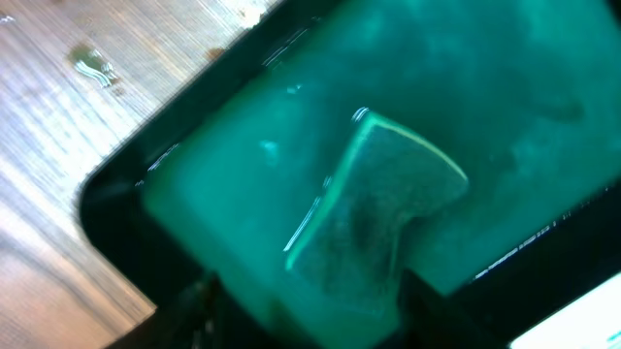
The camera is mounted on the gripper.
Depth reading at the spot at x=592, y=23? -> 6.2 inches, roughly.
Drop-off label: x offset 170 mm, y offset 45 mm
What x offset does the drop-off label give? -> 170 mm
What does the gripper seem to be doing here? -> Reaching toward a small item
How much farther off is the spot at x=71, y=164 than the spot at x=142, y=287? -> The spot at x=71, y=164 is 1.0 inches farther back.
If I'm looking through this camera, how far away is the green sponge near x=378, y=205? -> That's 6.8 inches.
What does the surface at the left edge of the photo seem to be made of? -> Wood, or a wood-look material
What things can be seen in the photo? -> A flat green piece with a pale edge, a black-rimmed container with a green inside, a brownish tabletop with wet-looking spots, a white item in the corner, and dark gripper tips.
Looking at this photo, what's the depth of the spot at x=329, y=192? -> Approximately 6.9 inches.
